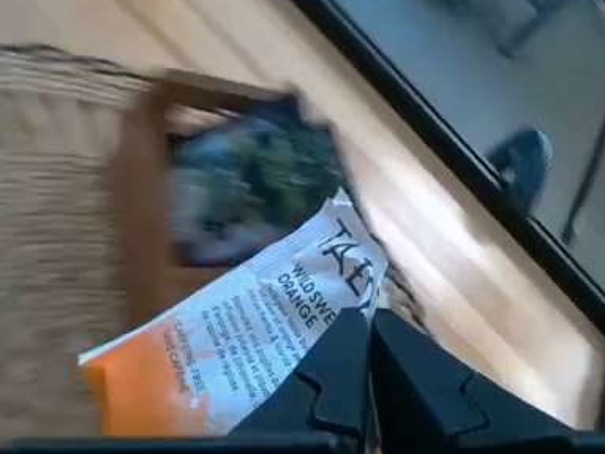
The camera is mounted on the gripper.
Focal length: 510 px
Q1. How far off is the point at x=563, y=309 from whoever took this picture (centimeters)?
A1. 39.5 cm

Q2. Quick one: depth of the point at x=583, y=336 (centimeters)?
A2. 39.0 cm

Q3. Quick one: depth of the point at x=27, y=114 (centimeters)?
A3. 24.1 cm

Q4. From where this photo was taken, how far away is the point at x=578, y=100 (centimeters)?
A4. 308.4 cm

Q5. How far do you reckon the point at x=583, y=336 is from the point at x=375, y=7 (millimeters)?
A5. 2217 mm

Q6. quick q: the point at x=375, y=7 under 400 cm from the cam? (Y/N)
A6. Y

